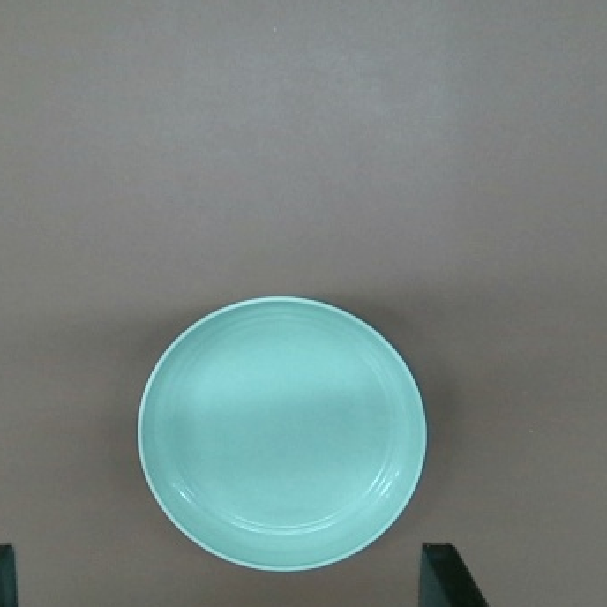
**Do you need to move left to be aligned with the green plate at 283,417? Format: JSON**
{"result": false}

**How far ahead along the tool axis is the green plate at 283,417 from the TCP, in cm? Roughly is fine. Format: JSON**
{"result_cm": 32}

